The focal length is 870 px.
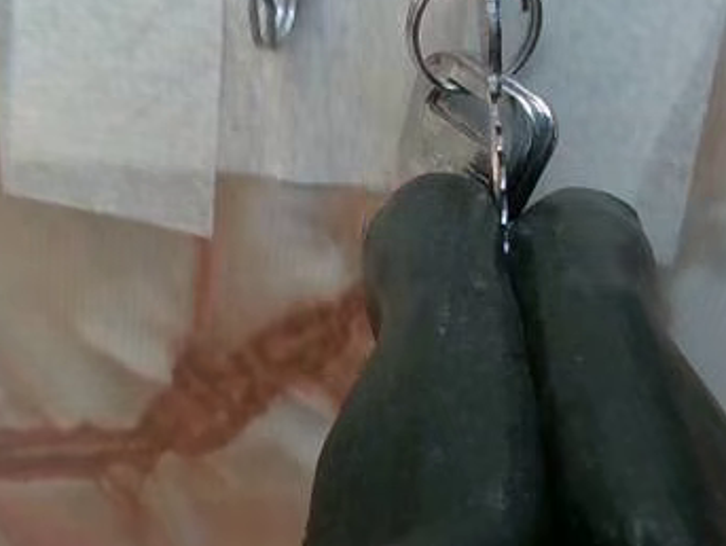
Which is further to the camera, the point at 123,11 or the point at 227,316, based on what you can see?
the point at 227,316

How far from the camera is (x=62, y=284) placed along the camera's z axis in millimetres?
138

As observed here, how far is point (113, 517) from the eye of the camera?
16.0 centimetres

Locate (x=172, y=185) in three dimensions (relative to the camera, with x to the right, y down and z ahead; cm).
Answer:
(-2.7, -1.3, 12.6)

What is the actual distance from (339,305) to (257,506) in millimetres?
44

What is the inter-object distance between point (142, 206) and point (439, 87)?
48 millimetres

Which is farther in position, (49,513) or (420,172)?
(49,513)

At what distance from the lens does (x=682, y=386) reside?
0.223 ft

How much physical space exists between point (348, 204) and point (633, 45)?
4.5 centimetres

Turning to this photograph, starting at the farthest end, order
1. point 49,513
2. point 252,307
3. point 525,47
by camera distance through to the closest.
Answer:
point 49,513 > point 252,307 > point 525,47

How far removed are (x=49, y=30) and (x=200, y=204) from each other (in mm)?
31

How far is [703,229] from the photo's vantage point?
0.377 feet

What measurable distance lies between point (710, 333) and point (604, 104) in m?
0.04

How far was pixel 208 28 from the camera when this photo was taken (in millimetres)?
114

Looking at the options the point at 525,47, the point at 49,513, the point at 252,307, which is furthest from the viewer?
the point at 49,513

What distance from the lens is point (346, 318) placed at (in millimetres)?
132

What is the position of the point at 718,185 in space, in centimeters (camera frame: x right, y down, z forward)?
(4.8, -1.2, 11.1)

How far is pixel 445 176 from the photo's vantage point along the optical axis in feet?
0.37

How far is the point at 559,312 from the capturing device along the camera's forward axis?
0.08 m

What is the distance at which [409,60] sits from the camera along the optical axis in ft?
0.36

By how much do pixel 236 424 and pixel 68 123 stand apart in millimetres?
55

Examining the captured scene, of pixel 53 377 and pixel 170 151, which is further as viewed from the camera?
pixel 53 377

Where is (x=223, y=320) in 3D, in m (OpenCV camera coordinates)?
(-0.021, 0.007, 0.136)
